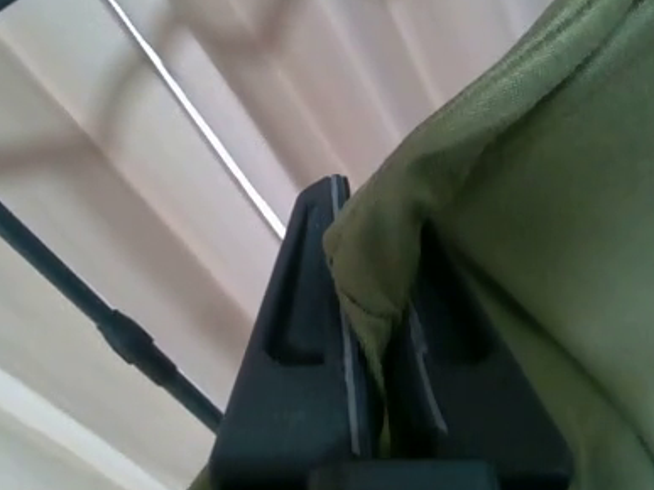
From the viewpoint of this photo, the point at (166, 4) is 19.9 in away.
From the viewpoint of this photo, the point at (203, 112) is 23.3 in away.
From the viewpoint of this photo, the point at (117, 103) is 22.6 in away.
